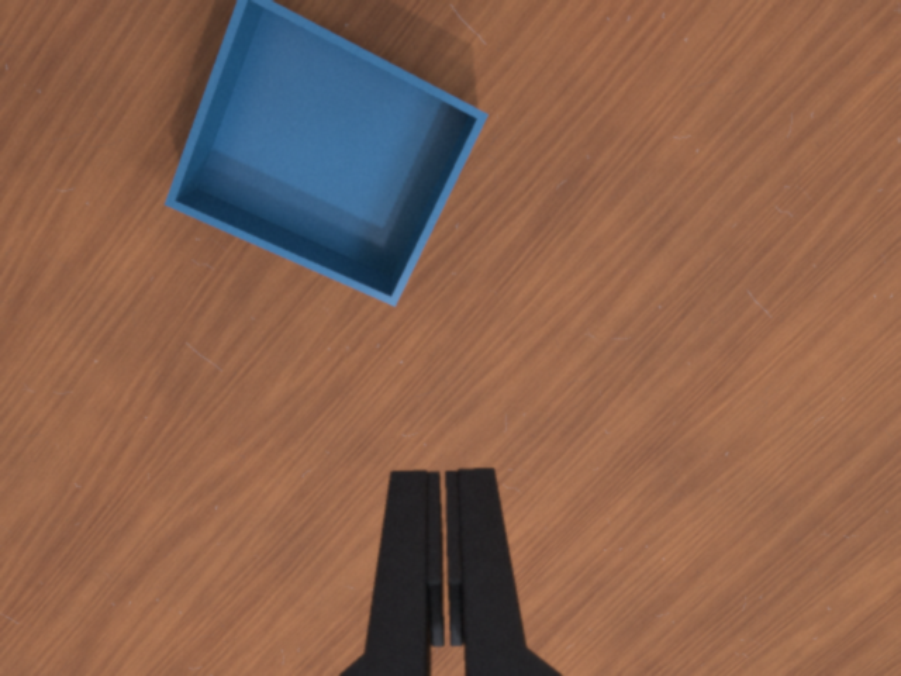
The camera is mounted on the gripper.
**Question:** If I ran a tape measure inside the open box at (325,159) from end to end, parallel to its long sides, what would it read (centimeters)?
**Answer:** 8.4 centimetres

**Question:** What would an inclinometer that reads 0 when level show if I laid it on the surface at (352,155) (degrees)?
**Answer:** 0°

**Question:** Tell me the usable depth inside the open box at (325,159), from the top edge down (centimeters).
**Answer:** 2.9 centimetres

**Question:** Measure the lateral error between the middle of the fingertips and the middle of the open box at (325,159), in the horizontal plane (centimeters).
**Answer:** 6.1 centimetres

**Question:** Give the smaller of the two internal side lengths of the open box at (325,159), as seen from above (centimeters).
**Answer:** 7.2 centimetres

